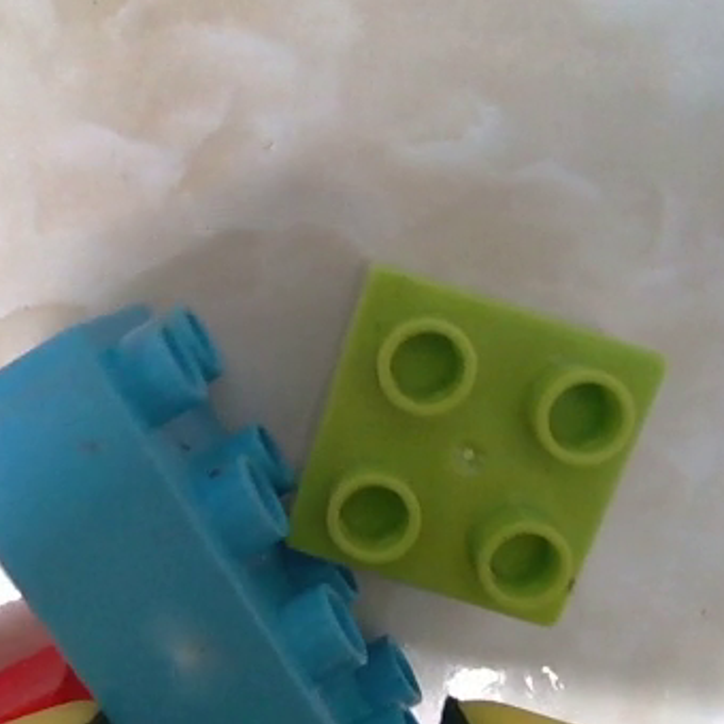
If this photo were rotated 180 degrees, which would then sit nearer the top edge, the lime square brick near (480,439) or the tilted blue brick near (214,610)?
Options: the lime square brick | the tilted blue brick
the tilted blue brick
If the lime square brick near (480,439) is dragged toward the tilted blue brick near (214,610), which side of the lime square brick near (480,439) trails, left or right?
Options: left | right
right
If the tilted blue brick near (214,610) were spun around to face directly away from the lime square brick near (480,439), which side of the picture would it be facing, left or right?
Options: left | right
left
